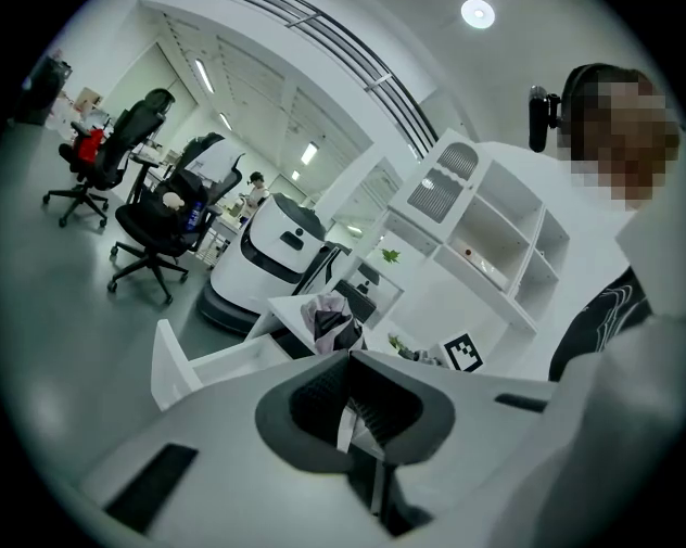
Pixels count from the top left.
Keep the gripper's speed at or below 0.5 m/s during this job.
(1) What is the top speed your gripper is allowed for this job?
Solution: 0.5 m/s
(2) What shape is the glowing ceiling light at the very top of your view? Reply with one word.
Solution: Round
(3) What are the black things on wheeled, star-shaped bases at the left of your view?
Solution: They are office chairs.
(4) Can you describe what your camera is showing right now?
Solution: A fisheye view of a bright indoor workspace shows a white shelving unit, wheeled chairs, a person at the right, and a gripper in the foreground.
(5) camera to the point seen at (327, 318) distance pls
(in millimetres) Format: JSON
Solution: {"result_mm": 200}
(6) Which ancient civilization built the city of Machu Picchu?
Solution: The Inca
